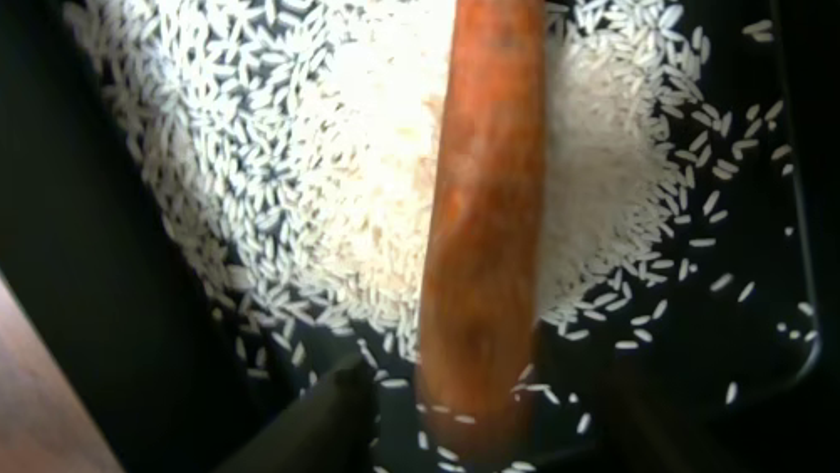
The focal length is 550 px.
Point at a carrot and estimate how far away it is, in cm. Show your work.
Pixel: (480, 279)
Edges: (438, 167), (543, 174)
Apparent size = √((543 − 438)² + (174 − 167)²) = 105 px
Actual size ≈ 2.5 cm
Depth = focal length × actual size / apparent size = 550 × 2.5 / 105 = 13.1 cm
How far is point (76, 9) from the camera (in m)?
0.127
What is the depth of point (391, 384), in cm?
16.1
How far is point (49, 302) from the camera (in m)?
0.108
